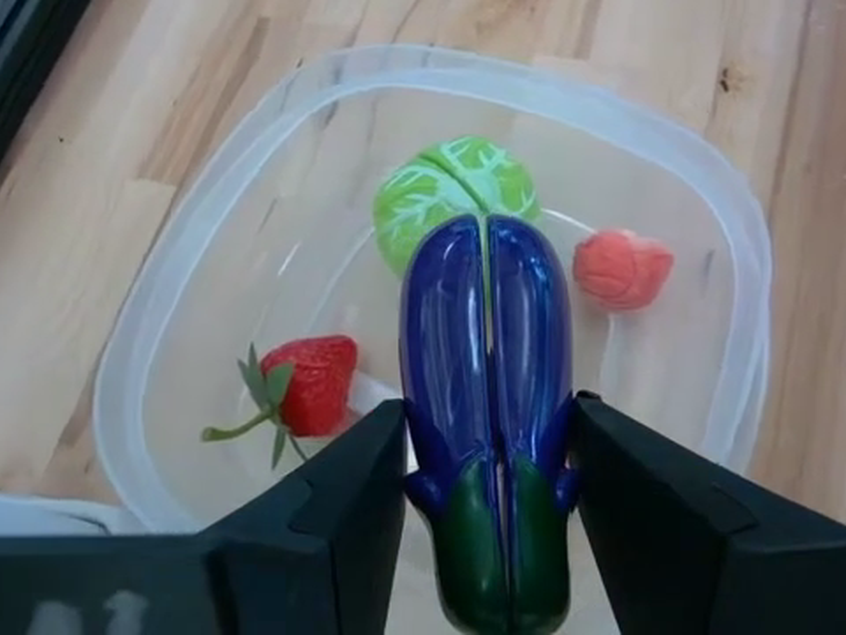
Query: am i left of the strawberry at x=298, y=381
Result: no
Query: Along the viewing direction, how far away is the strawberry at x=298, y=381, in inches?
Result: 6.7in
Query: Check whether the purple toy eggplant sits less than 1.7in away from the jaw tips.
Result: yes
